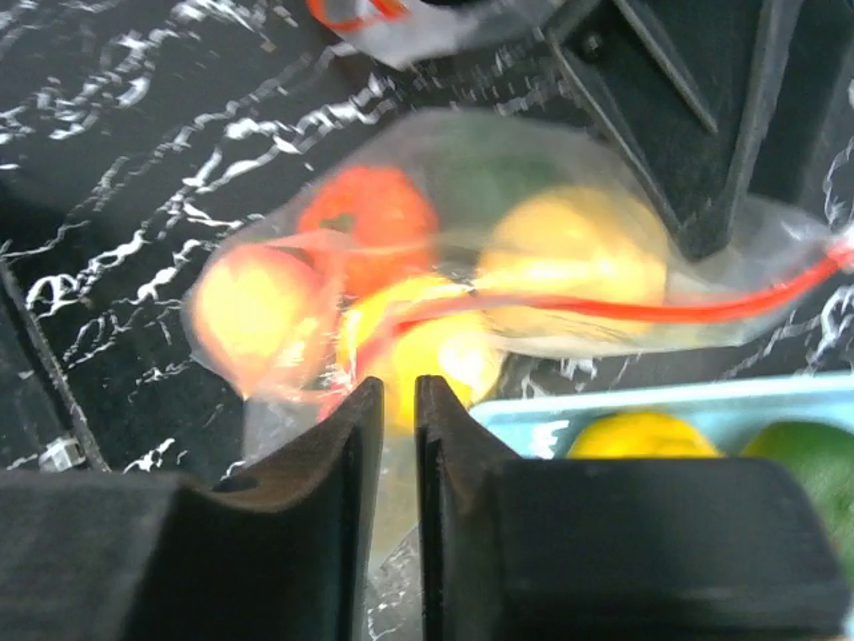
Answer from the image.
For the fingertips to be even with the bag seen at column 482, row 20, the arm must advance 12 inches.
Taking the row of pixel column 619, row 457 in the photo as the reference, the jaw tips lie above it.
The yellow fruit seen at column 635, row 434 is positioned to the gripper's right.
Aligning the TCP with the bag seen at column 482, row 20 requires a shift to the right.
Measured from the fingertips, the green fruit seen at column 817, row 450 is 8 inches away.
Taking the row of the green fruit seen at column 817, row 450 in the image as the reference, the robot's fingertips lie above it.
